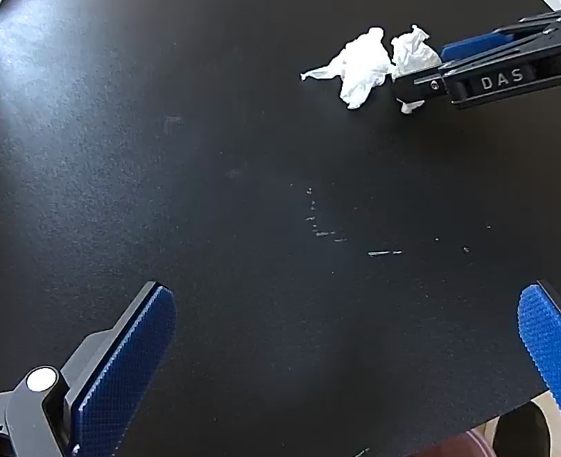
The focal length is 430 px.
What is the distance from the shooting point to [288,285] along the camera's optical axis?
0.208 m

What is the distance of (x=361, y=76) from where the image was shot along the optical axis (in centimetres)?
25.5

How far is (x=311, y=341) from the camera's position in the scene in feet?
0.640

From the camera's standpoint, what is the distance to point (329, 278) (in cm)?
21.2

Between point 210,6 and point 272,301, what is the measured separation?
0.808 feet

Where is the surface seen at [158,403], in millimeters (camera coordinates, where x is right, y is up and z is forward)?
(-55, -77, 173)

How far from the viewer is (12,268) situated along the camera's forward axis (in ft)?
0.627

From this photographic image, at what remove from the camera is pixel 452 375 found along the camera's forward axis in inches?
7.52

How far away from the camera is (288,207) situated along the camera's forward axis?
229 mm

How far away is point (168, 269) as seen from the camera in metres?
0.204

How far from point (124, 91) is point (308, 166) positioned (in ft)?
0.431

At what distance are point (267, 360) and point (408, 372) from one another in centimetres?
6.7

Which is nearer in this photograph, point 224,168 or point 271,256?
point 271,256

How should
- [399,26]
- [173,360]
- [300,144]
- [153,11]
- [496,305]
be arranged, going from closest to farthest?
[173,360] < [496,305] < [300,144] < [153,11] < [399,26]

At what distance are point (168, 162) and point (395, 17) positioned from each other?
0.810 ft

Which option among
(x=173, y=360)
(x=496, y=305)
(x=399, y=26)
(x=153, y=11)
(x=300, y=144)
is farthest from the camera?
(x=399, y=26)

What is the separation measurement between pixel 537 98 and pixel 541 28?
0.414 feet

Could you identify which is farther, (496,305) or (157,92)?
(157,92)

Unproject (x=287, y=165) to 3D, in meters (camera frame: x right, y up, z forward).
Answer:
(0.004, 0.036, 0.243)

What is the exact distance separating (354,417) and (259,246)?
3.75 inches

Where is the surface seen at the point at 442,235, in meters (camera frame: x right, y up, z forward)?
(0.091, -0.005, 0.230)

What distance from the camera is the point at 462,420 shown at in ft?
0.590
